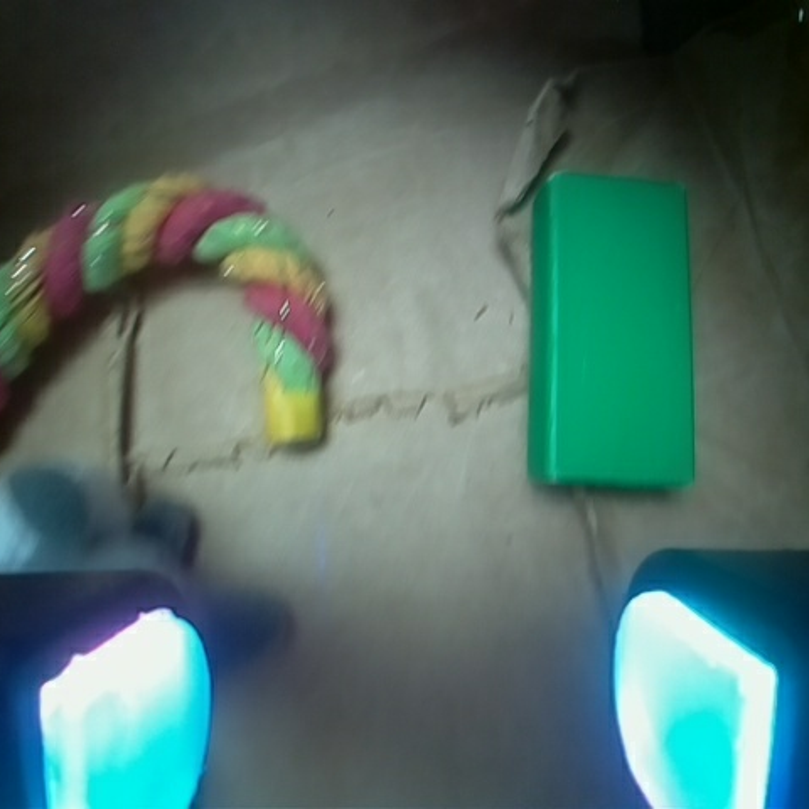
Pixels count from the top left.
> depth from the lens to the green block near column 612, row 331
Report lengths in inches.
4.1in
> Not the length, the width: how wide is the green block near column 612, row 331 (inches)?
1.2in
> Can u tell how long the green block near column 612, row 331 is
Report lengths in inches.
2.4in
